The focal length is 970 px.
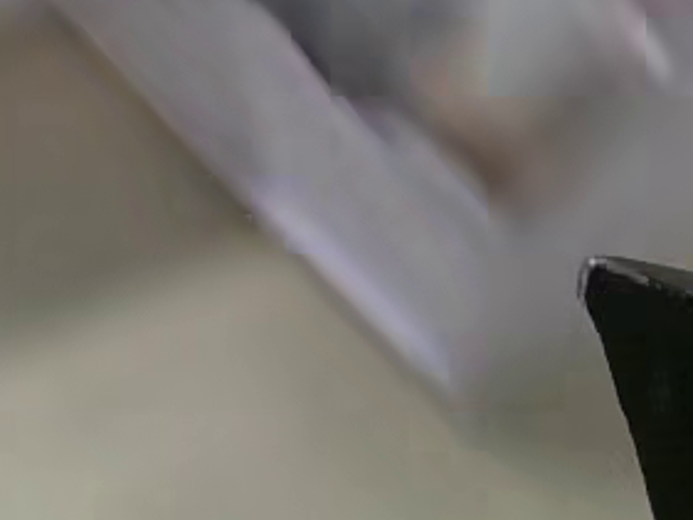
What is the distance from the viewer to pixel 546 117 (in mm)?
211

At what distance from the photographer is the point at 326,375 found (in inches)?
9.92

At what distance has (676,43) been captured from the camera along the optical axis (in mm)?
195

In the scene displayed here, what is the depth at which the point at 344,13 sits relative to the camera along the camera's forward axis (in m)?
0.243

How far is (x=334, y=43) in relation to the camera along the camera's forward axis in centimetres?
24.8

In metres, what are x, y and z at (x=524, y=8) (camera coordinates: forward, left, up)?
(0.196, -0.034, 0.049)

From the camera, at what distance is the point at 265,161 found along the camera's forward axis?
266mm

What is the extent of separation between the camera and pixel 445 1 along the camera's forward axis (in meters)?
0.224

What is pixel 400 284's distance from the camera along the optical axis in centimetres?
24.3

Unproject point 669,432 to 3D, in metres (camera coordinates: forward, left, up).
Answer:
(0.093, -0.028, -0.015)

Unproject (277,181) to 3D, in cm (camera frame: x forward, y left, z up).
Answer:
(26.7, 1.9, 2.2)

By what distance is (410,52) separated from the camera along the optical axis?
0.774ft
